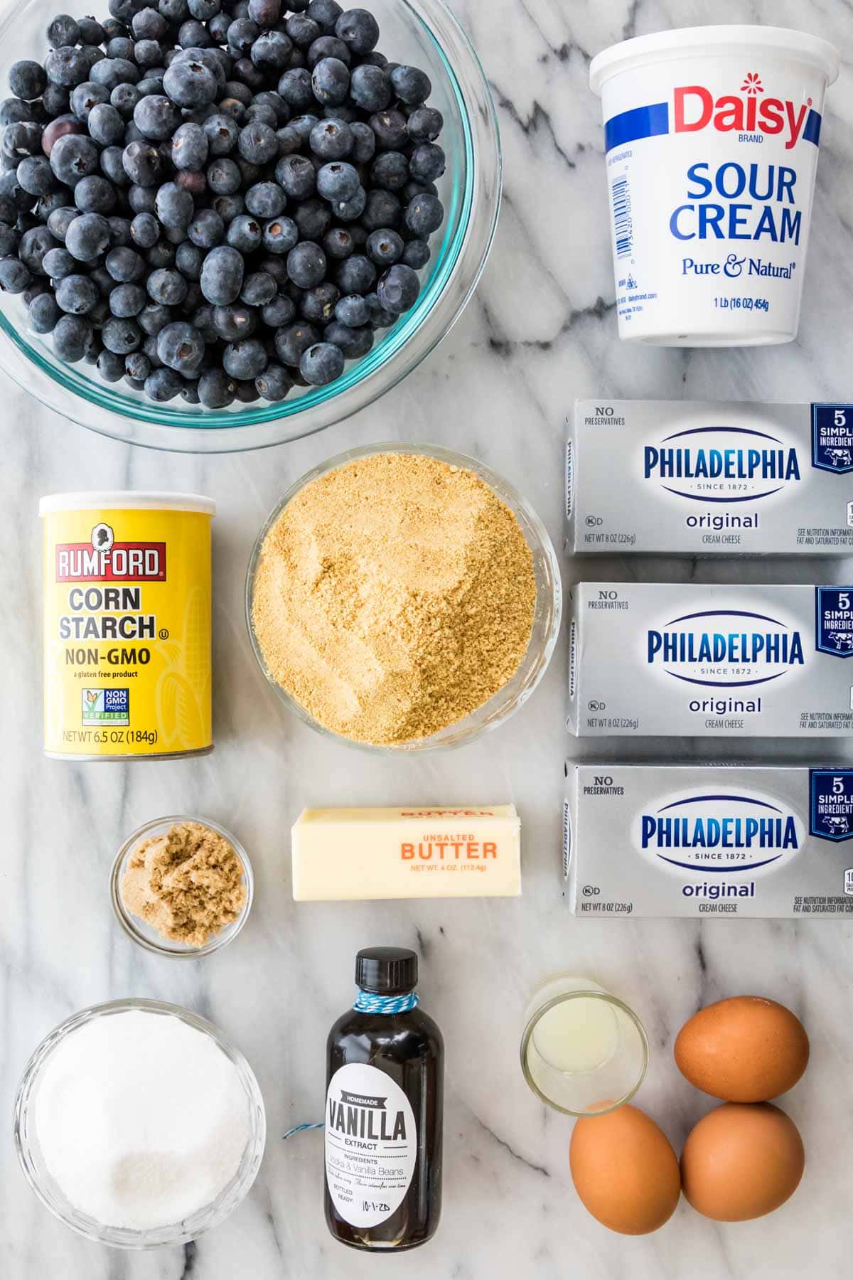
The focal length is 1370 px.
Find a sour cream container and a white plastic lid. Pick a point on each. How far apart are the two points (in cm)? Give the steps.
Sour cream container: at (712, 179), depth ≈ 54.2 cm
White plastic lid: at (712, 46), depth ≈ 53.1 cm
Difference in the image plane ≈ 4.8 cm
Depth difference = 54.2 − 53.1 = 1.1 cm
Distance = √(difference in the image plane² + depth difference²) = √(4.8² + 1.1²) = 4.9 cm
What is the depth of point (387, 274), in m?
0.54
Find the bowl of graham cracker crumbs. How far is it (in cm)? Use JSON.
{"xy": [404, 598], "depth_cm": 55.6}
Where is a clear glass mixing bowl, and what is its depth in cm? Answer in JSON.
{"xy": [540, 616], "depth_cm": 60.4}
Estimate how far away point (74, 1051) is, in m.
0.61
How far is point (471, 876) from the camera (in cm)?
59.2
